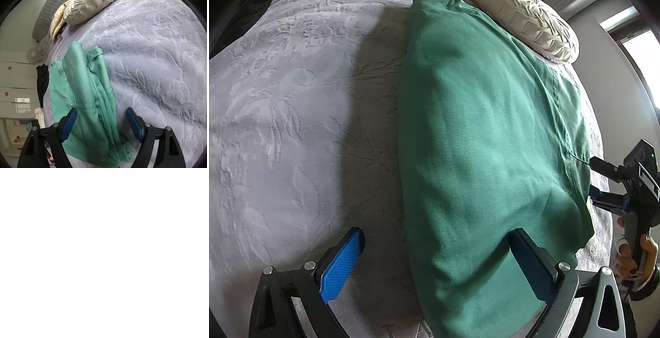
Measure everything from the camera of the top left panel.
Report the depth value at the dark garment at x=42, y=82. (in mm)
Somewhere near 556 mm.
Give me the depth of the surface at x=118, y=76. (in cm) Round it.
Roughly 14 cm from the viewpoint.
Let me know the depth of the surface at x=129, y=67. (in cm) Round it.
It's 13 cm away.
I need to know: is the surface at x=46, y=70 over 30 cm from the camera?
yes
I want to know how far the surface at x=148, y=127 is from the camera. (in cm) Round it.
Roughly 7 cm.
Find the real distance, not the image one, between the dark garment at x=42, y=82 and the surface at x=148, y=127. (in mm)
That's roughly 760 mm.
